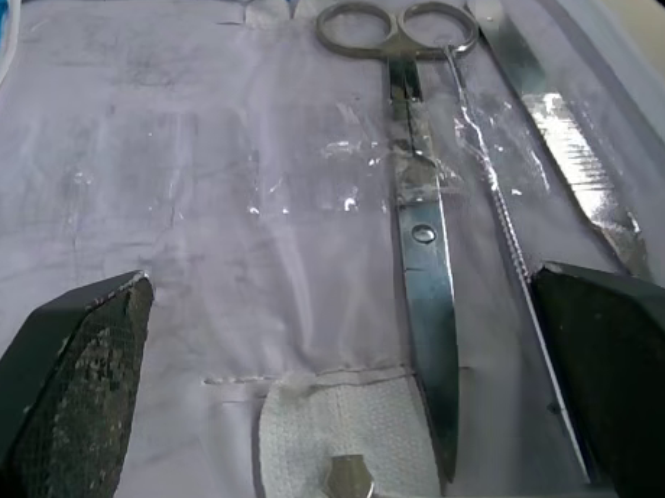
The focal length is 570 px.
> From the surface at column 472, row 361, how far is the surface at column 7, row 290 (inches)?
3.4 inches
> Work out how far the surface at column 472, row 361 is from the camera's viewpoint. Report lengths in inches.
4.0 inches
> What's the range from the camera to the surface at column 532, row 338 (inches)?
4.1 inches
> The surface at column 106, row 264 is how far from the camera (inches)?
4.2 inches
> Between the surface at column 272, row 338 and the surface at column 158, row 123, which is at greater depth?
the surface at column 158, row 123
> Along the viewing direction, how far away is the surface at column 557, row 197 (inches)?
4.9 inches
